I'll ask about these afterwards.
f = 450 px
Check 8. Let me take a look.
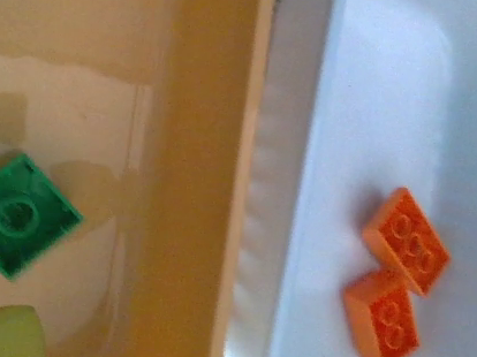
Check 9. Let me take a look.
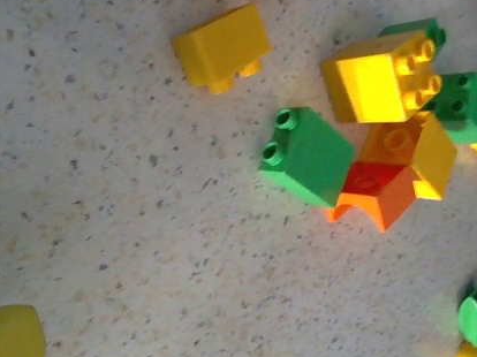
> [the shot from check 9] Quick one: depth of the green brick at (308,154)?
18.9 cm
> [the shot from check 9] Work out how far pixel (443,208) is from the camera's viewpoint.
30.3 cm
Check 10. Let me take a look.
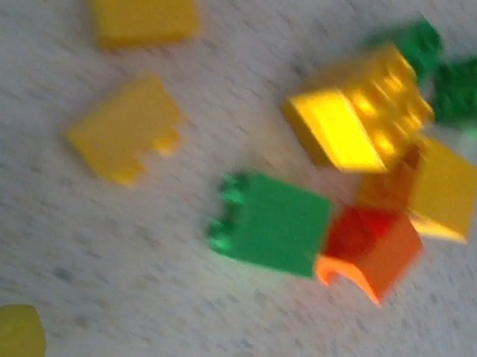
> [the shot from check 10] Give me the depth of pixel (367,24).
19.8 cm
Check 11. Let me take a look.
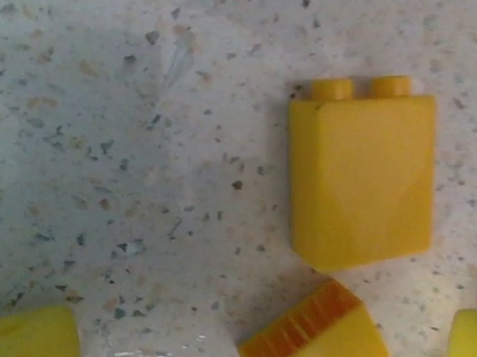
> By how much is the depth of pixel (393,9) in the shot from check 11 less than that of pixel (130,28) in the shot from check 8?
7.6 cm
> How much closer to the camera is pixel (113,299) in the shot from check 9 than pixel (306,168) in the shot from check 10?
2.9 cm
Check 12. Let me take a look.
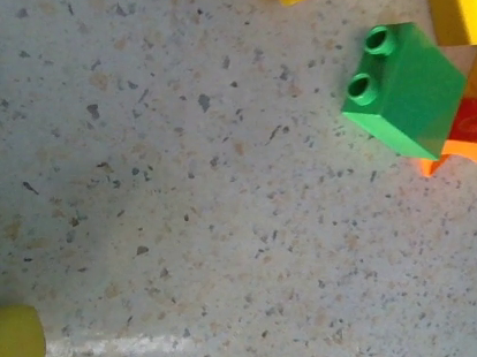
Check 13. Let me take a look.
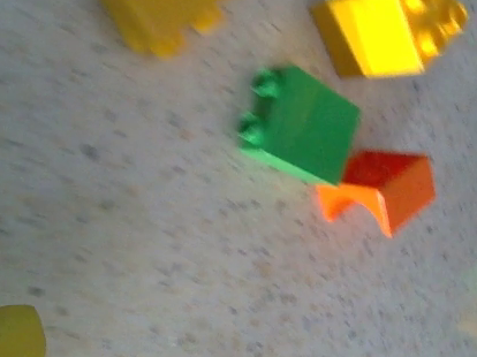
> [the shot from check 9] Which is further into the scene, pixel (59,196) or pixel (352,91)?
Pixel (352,91)
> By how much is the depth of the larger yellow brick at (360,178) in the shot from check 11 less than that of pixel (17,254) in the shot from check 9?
3.5 cm
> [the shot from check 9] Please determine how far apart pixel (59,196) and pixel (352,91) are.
13.3 cm
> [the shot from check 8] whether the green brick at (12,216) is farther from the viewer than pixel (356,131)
No
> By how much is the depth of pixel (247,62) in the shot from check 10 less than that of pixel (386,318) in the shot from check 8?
8.2 cm
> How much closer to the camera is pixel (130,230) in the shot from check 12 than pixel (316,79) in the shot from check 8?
5.2 cm
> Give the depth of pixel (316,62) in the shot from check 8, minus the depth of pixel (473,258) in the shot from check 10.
-7.7 cm
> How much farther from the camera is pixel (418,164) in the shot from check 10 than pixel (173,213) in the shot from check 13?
3.1 cm
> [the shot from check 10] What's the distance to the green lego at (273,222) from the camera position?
15.9 cm
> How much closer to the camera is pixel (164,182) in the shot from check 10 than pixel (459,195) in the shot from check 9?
15.9 cm
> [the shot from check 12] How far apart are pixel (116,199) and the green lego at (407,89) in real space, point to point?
9.2 cm
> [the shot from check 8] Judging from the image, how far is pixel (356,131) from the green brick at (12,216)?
17.4 cm
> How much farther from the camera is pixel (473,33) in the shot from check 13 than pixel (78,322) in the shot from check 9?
8.8 cm
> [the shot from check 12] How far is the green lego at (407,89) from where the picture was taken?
13.5 cm
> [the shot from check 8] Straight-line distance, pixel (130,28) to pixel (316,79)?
8.2 cm
